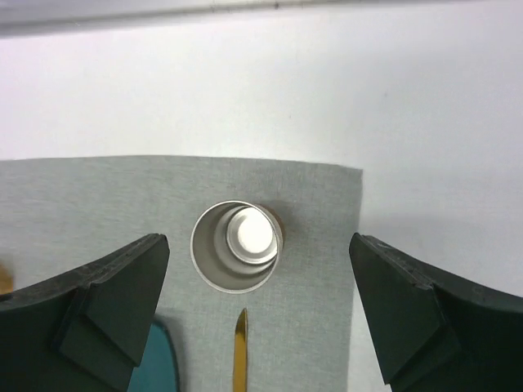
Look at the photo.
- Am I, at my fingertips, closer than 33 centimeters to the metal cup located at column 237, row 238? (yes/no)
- yes
